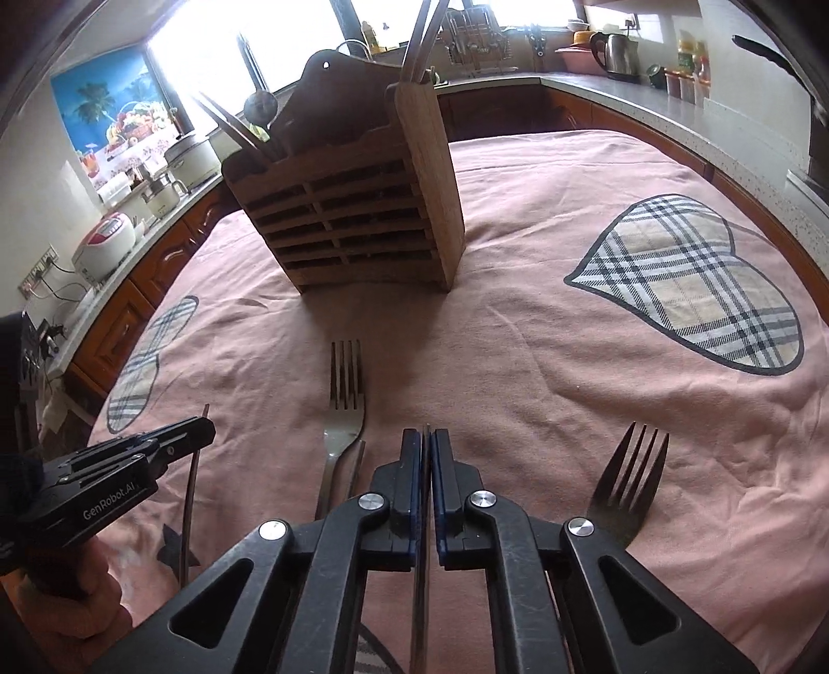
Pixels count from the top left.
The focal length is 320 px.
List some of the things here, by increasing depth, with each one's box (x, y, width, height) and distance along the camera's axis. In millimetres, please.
silver fork: [588, 423, 81, 125], 103 mm
silver fork: [315, 341, 50, 178], 168 mm
wooden utensil holder: [223, 82, 242, 209], 171 mm
metal spoon: [243, 89, 36, 42], 179 mm
white rice cooker: [165, 132, 56, 60], 1056 mm

